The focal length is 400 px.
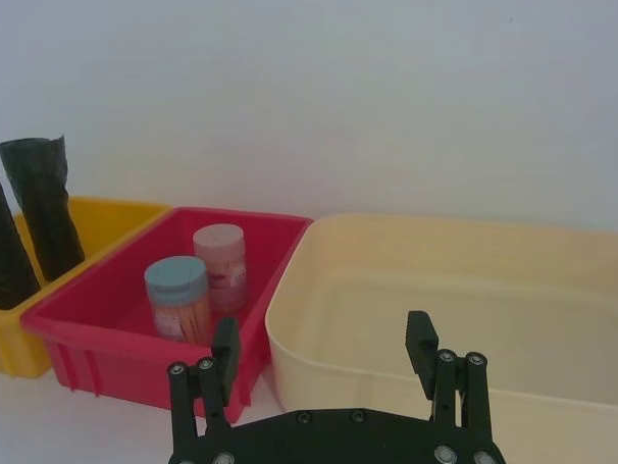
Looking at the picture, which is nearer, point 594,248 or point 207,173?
point 594,248

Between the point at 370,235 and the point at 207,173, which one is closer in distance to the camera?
the point at 370,235

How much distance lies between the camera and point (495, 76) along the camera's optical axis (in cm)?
45.0

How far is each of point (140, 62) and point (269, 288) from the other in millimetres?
369

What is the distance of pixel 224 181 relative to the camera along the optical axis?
0.559 metres

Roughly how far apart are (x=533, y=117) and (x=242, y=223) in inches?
14.15

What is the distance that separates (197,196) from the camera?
57.6 cm

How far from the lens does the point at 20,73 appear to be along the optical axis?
54.8 centimetres

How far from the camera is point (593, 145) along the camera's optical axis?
46.0 cm

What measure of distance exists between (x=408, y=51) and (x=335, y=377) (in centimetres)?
37.5

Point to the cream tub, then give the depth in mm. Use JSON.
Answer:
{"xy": [325, 373], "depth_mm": 240}

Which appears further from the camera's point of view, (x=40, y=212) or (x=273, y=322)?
(x=40, y=212)

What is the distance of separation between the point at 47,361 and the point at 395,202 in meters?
0.414

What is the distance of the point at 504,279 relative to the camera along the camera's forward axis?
45.7cm

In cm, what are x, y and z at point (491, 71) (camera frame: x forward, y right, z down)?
(44.9, 20.3, -17.9)

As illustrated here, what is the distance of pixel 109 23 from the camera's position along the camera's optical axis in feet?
1.636

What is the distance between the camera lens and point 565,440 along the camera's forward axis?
8.72 inches

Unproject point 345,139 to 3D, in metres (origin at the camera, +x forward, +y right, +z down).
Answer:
(0.506, 0.045, -0.116)
